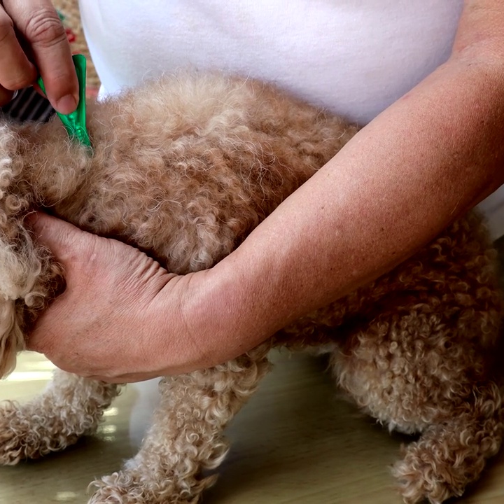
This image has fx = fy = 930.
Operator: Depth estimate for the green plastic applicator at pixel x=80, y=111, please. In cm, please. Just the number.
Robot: 51.9
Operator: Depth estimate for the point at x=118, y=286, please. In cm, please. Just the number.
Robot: 50.2
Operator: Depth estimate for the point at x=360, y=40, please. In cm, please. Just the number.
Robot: 54.8
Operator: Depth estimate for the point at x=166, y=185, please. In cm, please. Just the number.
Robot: 50.5
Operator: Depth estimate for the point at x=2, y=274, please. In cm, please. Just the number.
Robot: 48.0
